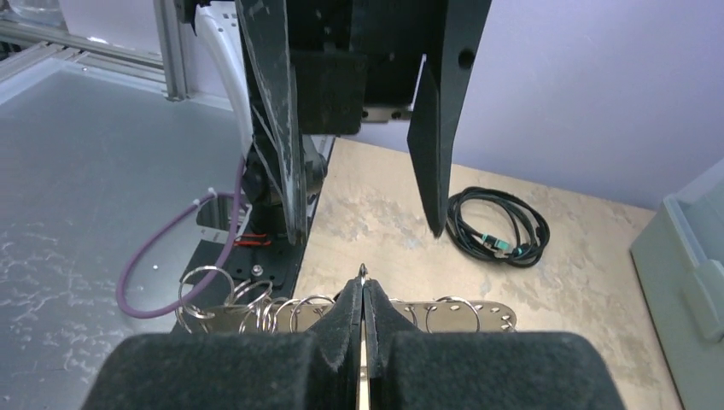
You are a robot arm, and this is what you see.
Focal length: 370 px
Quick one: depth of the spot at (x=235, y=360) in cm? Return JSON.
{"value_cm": 3.3}
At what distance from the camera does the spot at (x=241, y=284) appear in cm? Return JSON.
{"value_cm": 43.9}
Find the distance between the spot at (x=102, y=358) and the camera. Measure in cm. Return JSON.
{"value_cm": 35.4}
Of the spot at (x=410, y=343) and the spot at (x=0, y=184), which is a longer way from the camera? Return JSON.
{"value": "spot at (x=0, y=184)"}
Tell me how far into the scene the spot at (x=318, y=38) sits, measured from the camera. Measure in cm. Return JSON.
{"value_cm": 18.1}
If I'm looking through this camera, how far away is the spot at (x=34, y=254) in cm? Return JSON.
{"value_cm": 41.2}
